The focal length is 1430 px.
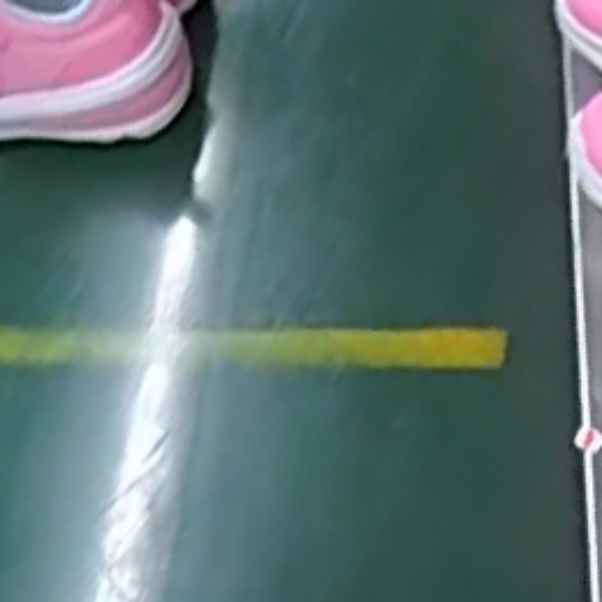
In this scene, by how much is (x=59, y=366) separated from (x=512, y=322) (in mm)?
204

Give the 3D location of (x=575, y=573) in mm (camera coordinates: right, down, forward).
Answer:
(105, 105, 547)

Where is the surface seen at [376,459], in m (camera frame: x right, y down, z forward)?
(0.032, 0.066, 0.602)

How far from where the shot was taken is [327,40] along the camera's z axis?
2.543ft

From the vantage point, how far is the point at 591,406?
0.570 metres

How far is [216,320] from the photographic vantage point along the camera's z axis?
0.659 meters

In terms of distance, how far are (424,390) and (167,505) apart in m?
0.119

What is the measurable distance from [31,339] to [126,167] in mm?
109

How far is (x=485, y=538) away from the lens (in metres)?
0.566

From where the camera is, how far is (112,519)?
1.976 ft

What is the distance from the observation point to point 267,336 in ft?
2.139

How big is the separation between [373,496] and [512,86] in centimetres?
25.5

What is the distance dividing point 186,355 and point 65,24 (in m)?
0.170

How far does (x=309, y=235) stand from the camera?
692 mm

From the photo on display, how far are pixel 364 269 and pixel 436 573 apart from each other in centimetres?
16.8

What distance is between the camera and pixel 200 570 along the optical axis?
0.582m

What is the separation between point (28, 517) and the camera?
60.7cm

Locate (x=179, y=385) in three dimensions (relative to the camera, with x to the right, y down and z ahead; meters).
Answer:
(-0.053, 0.037, 0.637)
